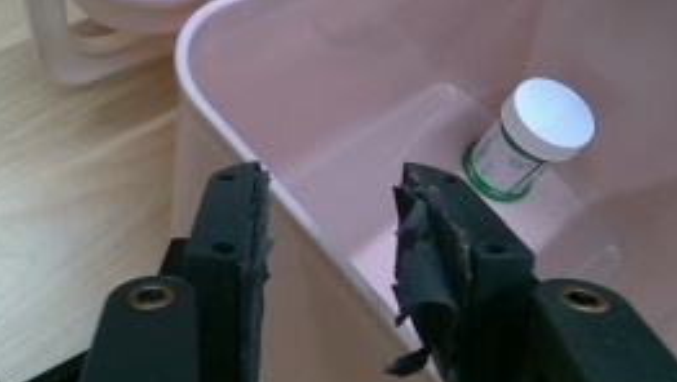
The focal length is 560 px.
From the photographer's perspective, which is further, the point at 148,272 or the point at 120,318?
the point at 148,272

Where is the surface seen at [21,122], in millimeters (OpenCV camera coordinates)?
(-147, -32, 246)

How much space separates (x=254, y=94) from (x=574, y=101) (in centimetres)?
16.1

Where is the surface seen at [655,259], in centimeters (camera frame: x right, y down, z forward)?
(15.9, 3.4, 29.9)

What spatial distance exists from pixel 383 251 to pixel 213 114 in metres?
0.172

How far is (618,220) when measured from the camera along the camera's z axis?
308 mm

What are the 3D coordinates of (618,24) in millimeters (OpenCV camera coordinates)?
(125, -75, 263)

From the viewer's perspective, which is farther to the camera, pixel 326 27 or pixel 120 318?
pixel 326 27

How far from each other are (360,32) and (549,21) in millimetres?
120

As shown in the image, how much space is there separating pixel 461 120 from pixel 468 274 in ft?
0.854

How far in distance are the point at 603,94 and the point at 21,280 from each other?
0.276 m

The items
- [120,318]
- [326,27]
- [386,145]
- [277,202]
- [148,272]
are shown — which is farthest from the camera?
[386,145]

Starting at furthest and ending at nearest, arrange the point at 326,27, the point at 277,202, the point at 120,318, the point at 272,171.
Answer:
the point at 272,171, the point at 326,27, the point at 277,202, the point at 120,318

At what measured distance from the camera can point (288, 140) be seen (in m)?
0.250

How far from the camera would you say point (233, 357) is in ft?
0.252

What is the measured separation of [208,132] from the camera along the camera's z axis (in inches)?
5.13

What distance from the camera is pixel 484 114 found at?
0.333 meters

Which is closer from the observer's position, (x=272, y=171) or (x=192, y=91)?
(x=192, y=91)

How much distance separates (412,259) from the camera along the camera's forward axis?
0.088 m

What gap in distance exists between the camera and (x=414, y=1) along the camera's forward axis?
22.9 cm

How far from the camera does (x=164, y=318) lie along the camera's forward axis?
6.5cm

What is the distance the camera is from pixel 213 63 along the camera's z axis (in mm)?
156
